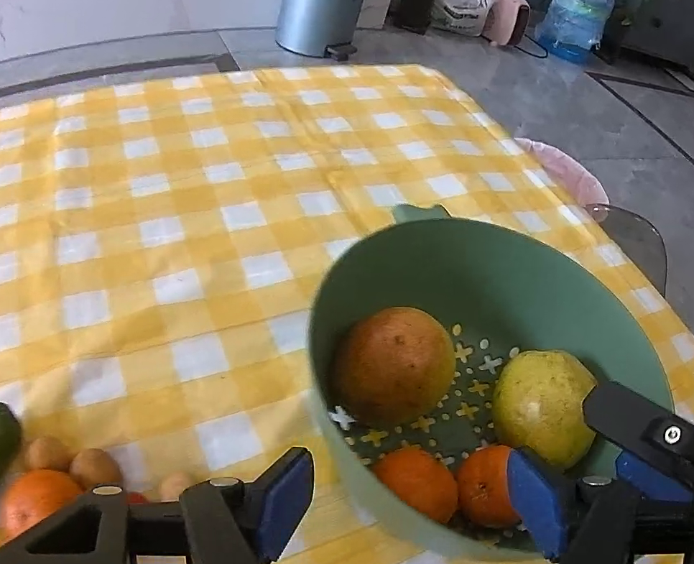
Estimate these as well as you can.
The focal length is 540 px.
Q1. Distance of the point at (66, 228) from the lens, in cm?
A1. approximately 35.4 cm

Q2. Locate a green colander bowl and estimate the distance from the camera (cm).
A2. (523, 268), 31.9 cm

